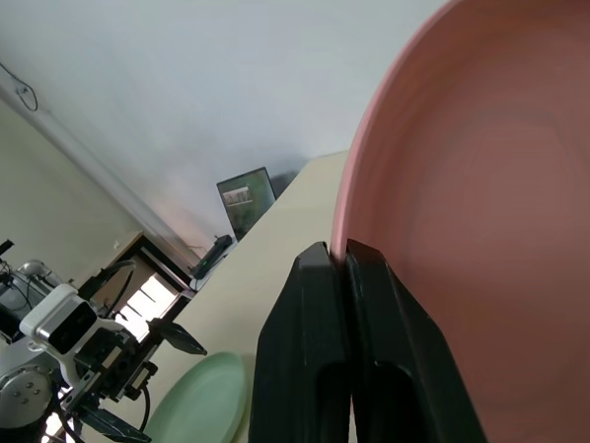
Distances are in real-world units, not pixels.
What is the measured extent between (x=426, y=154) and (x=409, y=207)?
0.060ft

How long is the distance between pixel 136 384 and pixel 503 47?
407 mm

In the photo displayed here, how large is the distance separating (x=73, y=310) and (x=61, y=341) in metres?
0.03

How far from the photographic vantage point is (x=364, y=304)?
7.0 centimetres

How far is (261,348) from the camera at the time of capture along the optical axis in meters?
0.07

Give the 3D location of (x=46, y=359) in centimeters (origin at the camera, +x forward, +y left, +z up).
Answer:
(38.1, 24.5, -13.6)

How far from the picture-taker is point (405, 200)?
0.391 feet

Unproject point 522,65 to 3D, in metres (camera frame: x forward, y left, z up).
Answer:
(0.134, -0.079, 0.054)

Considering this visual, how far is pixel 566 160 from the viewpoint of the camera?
0.15 meters

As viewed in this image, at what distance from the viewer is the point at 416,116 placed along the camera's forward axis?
116 millimetres

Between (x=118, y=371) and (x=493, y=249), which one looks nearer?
(x=493, y=249)

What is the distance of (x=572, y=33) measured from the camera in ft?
0.44

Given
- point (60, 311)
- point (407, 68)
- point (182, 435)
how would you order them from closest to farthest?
point (407, 68)
point (60, 311)
point (182, 435)

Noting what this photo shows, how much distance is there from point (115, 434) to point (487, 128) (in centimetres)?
38.1

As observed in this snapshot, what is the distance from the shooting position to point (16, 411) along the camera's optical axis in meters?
0.37

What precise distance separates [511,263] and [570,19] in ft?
0.28

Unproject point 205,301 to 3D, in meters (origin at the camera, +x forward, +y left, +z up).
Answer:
(0.743, 0.170, -0.153)

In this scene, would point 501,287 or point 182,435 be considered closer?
point 501,287

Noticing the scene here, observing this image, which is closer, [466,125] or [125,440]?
[466,125]

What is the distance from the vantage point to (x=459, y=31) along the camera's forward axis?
10.6 centimetres

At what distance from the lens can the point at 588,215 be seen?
147 mm

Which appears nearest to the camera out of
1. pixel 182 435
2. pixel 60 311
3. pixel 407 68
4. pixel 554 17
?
pixel 407 68

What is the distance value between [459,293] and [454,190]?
1.32 inches
